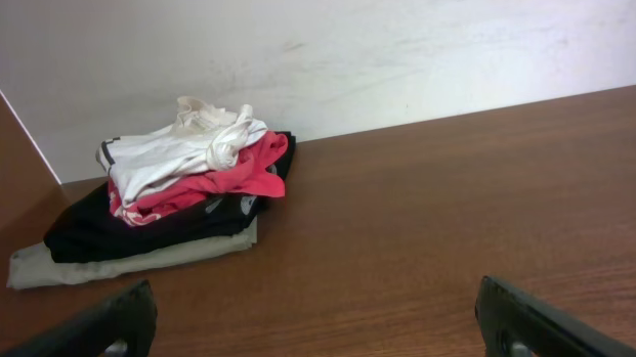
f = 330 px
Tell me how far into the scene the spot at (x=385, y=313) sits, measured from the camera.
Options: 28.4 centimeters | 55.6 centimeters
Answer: 28.4 centimeters
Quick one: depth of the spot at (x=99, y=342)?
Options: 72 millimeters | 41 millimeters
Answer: 72 millimeters
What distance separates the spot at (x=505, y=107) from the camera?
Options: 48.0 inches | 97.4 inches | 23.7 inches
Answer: 23.7 inches
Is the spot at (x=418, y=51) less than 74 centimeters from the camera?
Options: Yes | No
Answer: Yes
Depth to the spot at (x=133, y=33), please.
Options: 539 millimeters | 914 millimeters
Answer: 539 millimeters
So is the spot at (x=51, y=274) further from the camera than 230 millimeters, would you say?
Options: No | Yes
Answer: Yes
